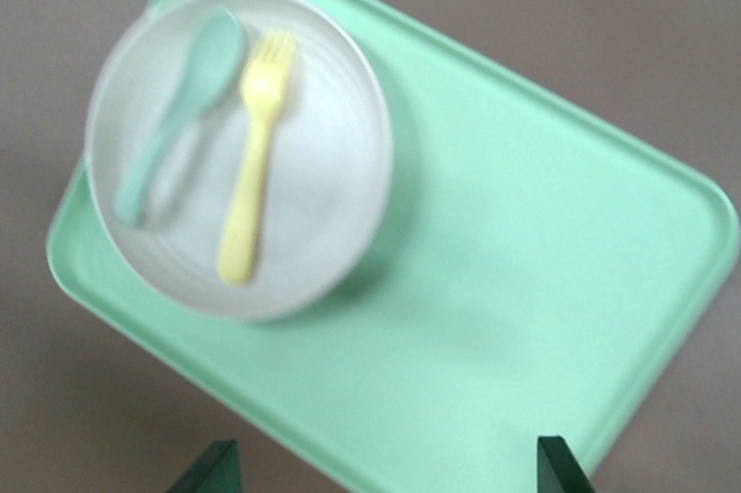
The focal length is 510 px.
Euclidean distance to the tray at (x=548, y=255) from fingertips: 16.9 cm.
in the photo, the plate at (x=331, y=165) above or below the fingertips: Above.
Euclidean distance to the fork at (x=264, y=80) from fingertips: 23.6 cm.
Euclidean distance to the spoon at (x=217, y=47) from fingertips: 26.4 cm.
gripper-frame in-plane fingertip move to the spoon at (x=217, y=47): 11.3 cm left and 17.3 cm up.
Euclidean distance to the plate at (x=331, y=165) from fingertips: 19.5 cm.
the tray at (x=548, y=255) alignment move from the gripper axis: 8.5 cm right and 4.9 cm up.
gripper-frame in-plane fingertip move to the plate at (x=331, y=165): 4.4 cm left and 10.2 cm up.
